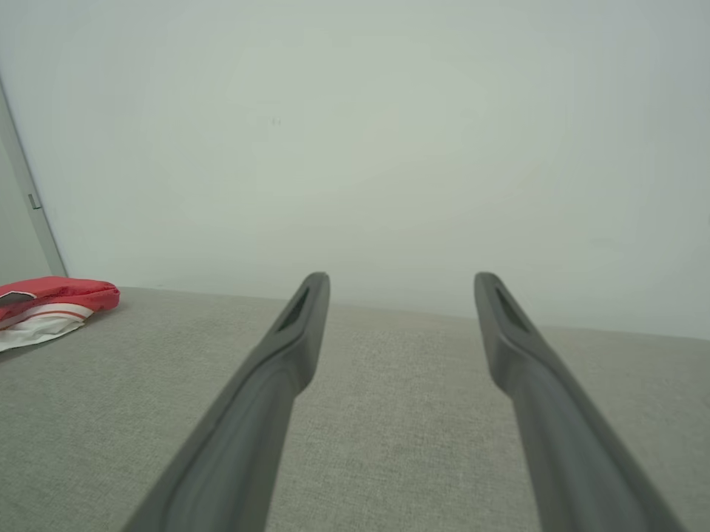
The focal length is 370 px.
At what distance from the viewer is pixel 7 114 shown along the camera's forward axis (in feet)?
2.683

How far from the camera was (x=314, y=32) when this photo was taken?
22.38 inches

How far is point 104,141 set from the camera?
0.774m

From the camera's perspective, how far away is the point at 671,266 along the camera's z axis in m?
0.508

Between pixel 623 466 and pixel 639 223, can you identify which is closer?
pixel 623 466

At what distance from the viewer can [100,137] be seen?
0.774m

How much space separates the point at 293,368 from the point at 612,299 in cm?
64.5

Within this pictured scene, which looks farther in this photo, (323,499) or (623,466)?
(323,499)

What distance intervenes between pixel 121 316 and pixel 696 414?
0.654 m

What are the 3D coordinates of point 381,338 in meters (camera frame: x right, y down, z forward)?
(0.031, 0.084, 0.416)

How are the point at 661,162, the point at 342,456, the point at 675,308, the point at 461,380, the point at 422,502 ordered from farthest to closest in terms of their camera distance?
the point at 675,308
the point at 661,162
the point at 461,380
the point at 342,456
the point at 422,502

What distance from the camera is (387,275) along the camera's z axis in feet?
2.203

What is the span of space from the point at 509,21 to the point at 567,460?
23.42 inches

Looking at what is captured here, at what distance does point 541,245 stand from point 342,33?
462mm

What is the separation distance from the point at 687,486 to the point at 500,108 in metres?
0.495

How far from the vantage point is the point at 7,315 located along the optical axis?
44.9cm

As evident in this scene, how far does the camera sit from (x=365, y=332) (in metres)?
0.433

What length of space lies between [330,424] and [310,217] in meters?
0.447

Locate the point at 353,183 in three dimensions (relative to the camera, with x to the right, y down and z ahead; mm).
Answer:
(-2, -145, 632)

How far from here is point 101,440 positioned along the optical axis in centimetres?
30.2

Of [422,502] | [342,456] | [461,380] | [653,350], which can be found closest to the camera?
[422,502]

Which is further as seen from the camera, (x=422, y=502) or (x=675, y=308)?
(x=675, y=308)

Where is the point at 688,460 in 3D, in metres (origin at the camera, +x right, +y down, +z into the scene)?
(0.246, 0.146, 0.232)
